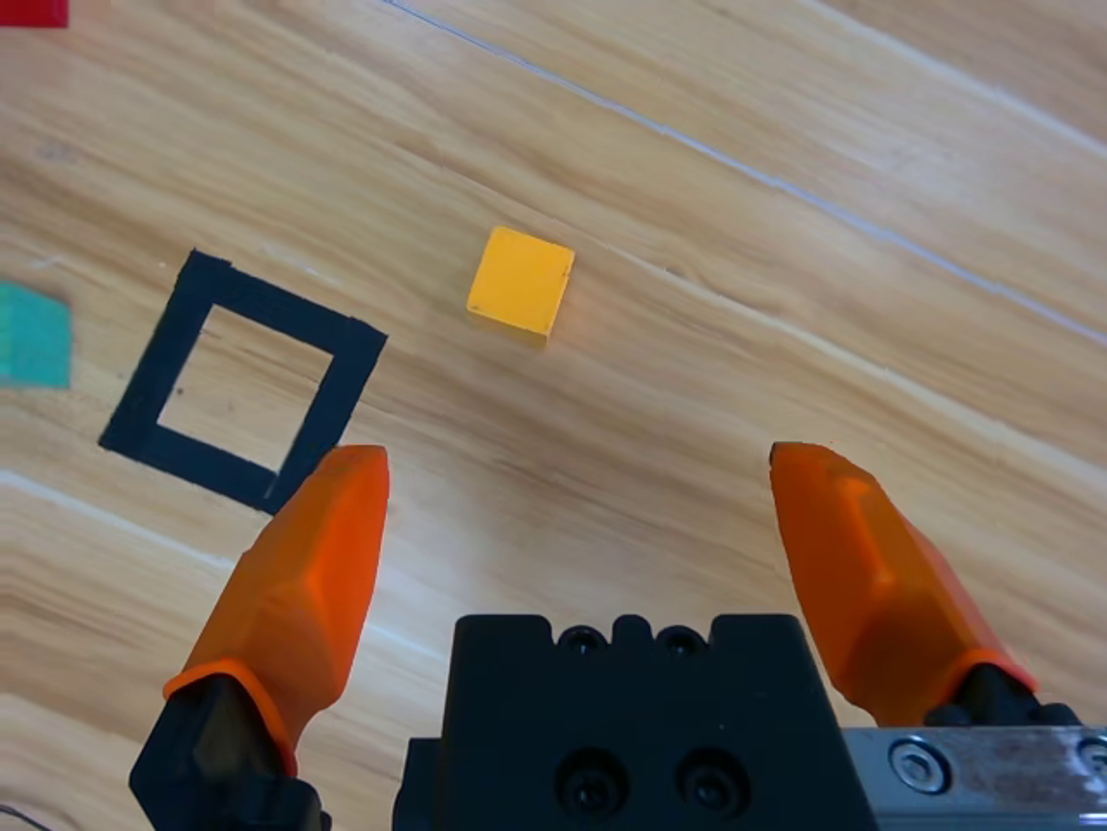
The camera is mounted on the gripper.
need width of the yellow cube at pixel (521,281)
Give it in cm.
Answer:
Roughly 3.9 cm.
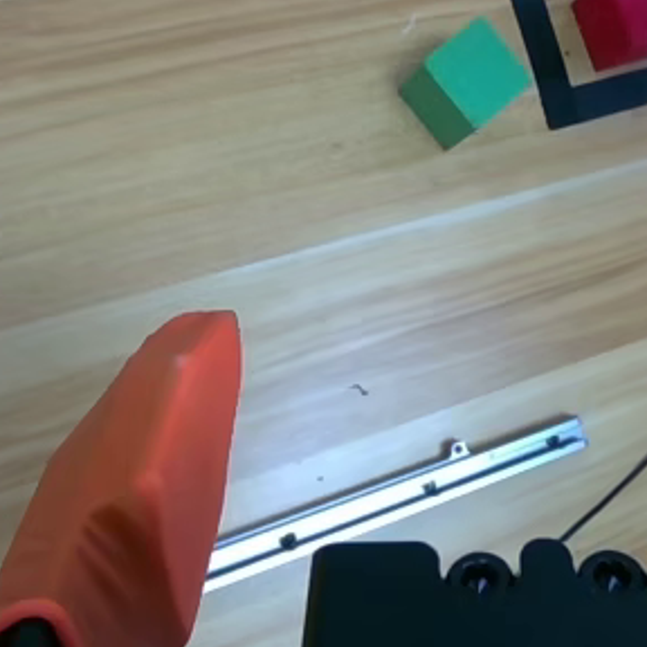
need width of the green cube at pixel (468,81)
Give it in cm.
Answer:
Roughly 5.5 cm.
